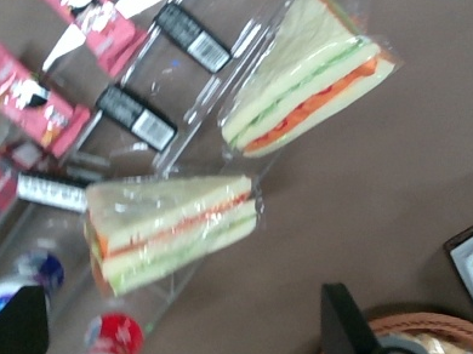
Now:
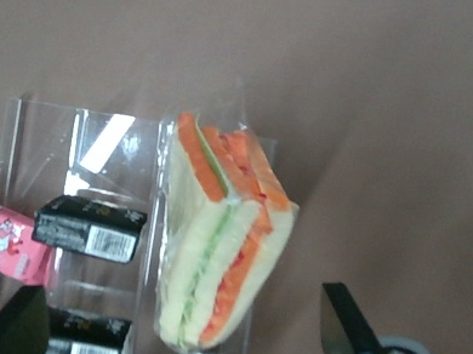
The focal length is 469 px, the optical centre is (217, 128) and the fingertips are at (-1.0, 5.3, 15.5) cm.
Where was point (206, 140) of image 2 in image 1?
[335, 4]
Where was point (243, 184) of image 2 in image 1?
[368, 36]
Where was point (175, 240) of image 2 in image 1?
[294, 54]
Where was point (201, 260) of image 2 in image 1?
[309, 75]
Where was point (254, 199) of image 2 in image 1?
[377, 44]
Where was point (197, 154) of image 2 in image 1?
[332, 7]
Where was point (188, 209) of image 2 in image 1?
[321, 36]
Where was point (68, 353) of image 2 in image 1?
[138, 116]
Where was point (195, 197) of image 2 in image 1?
[332, 30]
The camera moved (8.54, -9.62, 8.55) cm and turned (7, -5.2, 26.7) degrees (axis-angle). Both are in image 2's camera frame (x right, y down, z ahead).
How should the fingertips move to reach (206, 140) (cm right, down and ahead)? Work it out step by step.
In image 1: (335, 4)
Lens distortion: small
With the camera's turn undone = (335, 4) rotated by (-7, 5.2, -26.7) degrees = (320, 11)
Parallax in y = 11 - 140 = -129 px
Pixels from centre = 11 - 128 = -117 px
Depth = (focal length · move down - pixels from centre · move ahead) / parallax = (469 · (-9.62) - (-117) · 8.55) / (-129) = (-4511.78 - (-1000.35)) / (-129) = -3511.43 / (-129) = 27.2 cm
Right of the camera = (x - centre x) · depth / focal length = (206 - 217) · 27.2 / 469 = -0.6 cm
Down from the camera = (y - centre y) · depth / focal length = (140 - 128) · 27.2 / 469 = 0.7 cm
Offset = (right, down, depth) - fingertips = (-0.6, 0.7, 27.2) - (-1.0, 5.3, 15.5) = (0.4, -4.6, 11.7) cm
Would closing now pinch that exact spot? no
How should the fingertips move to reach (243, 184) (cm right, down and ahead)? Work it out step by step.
In image 1: (368, 36)
Lens distortion: small
With the camera's turn undone = (368, 36) rotated by (-7, 5.2, -26.7) degrees = (365, 23)
Parallax in y = 23 - 184 = -161 px
Pixels from centre = 23 - 128 = -105 px
Depth = (focal length · move down - pixels from centre · move ahead) / parallax = (469 · (-9.62) - (-105) · 8.55) / (-161) = (-4511.78 - (-897.75)) / (-161) = -3614.03 / (-161) = 22.4 cm
Right of the camera = (x - centre x) · depth / focal length = (243 - 217) · 22.4 / 469 = 1.2 cm
Down from the camera = (y - centre y) · depth / focal length = (184 - 128) · 22.4 / 469 = 2.7 cm
Offset = (right, down, depth) - fingertips = (1.2, 2.7, 22.4) - (-1.0, 5.3, 15.5) = (2.2, -2.6, 6.9) cm
Would closing now pinch that exact spot? no
